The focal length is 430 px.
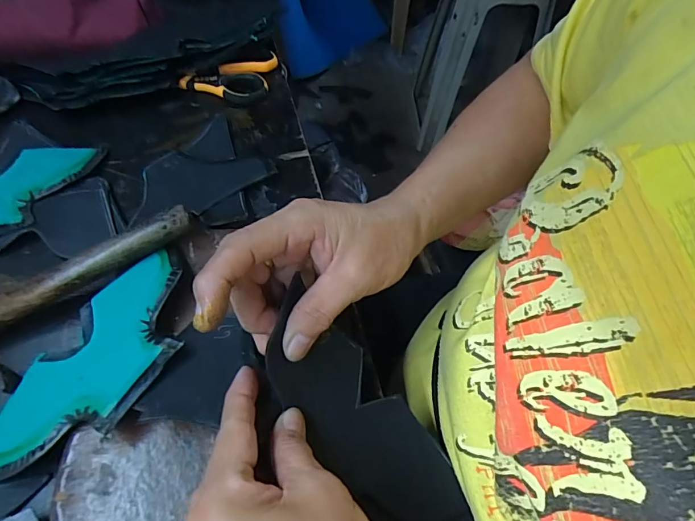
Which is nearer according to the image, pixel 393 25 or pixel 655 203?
pixel 655 203

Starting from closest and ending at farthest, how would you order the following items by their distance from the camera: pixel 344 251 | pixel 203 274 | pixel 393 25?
1. pixel 203 274
2. pixel 344 251
3. pixel 393 25

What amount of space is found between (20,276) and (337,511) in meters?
0.316

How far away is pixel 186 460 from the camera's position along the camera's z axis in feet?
0.828

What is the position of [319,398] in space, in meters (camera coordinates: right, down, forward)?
(-0.016, 0.082, 0.253)

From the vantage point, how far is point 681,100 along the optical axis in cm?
15.8

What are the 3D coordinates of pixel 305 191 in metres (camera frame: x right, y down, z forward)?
(-0.040, -0.065, 0.401)

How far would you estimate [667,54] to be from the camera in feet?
0.565

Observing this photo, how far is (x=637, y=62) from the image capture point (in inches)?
7.39

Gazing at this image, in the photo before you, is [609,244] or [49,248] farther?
[49,248]

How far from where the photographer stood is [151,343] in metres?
0.271

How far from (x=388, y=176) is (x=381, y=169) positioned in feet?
0.158

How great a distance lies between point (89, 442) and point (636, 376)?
0.286 meters

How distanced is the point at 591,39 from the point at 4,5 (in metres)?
0.548

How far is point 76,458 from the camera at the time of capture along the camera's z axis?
0.819ft

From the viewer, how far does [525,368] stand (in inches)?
7.94

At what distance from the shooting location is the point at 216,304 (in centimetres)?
19.8

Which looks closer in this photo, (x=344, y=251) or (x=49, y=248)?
(x=344, y=251)

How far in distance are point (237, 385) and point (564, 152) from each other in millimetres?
209

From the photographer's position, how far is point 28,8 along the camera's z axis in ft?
1.472

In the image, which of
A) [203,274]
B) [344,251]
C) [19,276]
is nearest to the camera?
[203,274]

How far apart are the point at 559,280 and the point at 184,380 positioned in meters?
0.209

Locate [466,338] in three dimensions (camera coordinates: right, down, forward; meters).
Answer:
(0.073, 0.048, 0.262)
